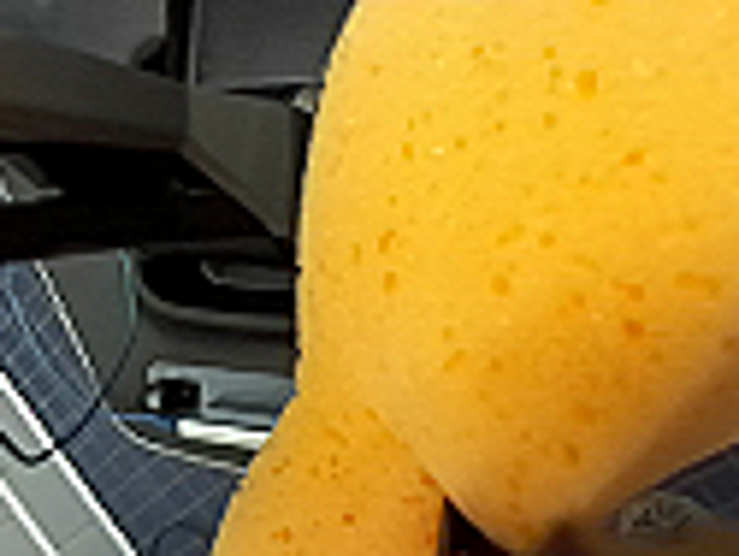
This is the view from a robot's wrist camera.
Q: How far is the spot at column 274, row 44 from me, looking through this camera in centimeters? Digits only.
A: 43.9
Q: Give me the depth of the spot at column 227, row 73. Answer in centimeters. Digits only.
A: 45.4
Q: What's the distance to the spot at column 8, row 464 from the camera position in centimeters? Digits only.
A: 91.5
